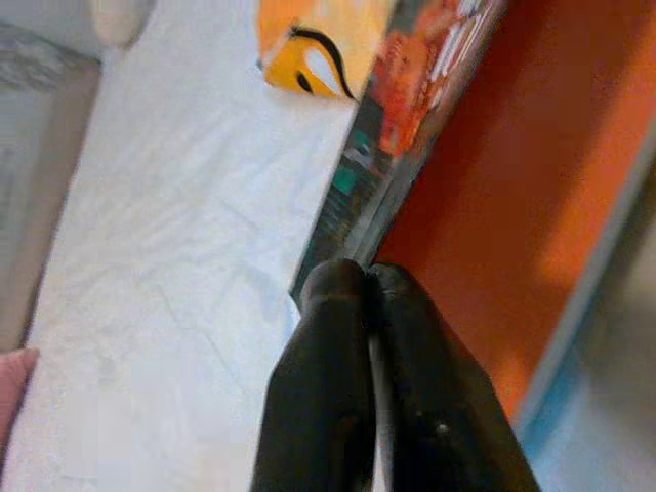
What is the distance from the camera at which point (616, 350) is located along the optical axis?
0.397 ft

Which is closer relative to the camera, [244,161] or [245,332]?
[245,332]

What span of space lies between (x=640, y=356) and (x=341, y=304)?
0.321ft

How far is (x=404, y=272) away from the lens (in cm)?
9.1

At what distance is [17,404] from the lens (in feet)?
2.324

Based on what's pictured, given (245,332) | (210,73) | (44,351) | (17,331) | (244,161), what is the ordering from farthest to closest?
1. (17,331)
2. (44,351)
3. (210,73)
4. (244,161)
5. (245,332)

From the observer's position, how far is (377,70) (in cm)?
16.2

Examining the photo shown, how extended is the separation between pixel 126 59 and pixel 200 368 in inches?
35.06

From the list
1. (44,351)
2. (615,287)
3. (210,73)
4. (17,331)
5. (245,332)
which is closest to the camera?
(615,287)

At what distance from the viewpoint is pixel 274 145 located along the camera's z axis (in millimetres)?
322

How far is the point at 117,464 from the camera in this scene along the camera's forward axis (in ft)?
1.209

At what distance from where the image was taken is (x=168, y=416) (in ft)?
1.068

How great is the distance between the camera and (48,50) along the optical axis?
1.100 metres

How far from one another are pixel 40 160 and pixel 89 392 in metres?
0.738

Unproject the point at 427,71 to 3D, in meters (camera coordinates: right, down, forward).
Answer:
(0.036, -0.061, 0.147)

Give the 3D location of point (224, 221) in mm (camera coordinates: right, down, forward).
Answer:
(-84, -19, 350)

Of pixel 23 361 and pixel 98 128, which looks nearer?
pixel 23 361

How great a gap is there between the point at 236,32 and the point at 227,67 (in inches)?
1.76

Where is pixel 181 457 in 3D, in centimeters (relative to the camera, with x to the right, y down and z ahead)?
(-10.1, 15.0, 29.6)

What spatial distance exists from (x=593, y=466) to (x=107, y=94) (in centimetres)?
113.3

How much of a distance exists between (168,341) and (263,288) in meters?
0.140

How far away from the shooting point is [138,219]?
1.759 ft

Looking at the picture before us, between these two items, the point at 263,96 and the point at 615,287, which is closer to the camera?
the point at 615,287
